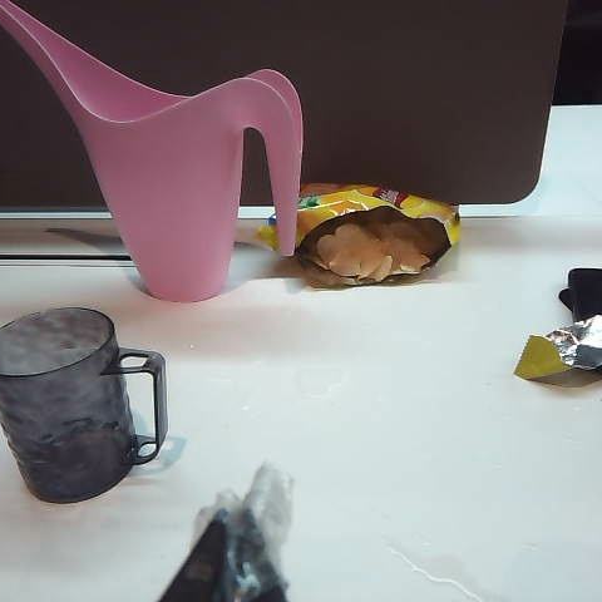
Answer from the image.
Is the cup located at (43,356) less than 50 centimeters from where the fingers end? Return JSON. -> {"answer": true}
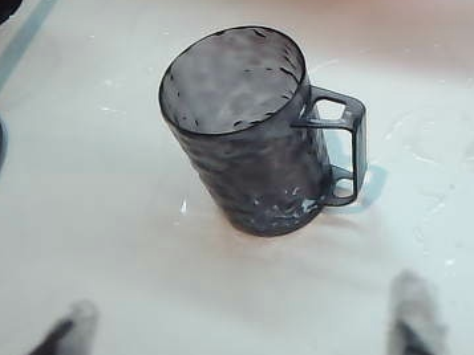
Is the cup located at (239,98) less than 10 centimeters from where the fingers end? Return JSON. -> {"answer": false}
